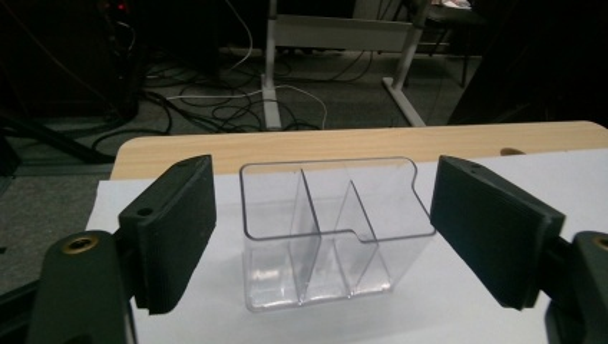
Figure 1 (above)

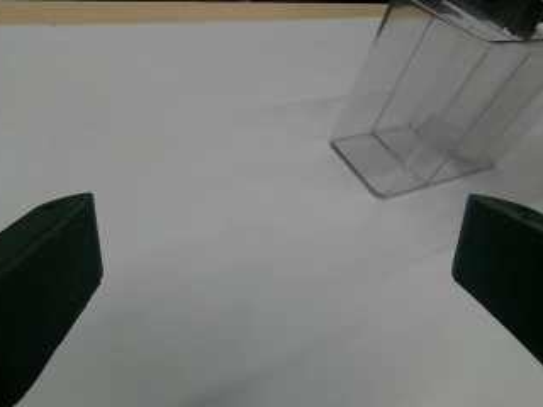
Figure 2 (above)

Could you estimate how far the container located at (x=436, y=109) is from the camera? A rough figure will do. approximately 19 cm
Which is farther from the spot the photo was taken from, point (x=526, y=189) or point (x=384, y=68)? point (x=526, y=189)
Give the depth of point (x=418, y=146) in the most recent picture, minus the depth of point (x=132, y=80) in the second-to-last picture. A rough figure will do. -115 cm
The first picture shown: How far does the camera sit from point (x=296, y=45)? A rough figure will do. approximately 152 cm
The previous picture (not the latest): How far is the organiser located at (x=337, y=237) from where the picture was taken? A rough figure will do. approximately 18 cm
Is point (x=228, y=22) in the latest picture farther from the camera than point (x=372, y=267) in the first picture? yes
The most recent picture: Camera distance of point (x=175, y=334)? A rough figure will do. approximately 15 cm
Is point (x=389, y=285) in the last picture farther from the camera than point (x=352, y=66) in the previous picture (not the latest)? no
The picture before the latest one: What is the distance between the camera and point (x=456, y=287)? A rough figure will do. approximately 28 cm
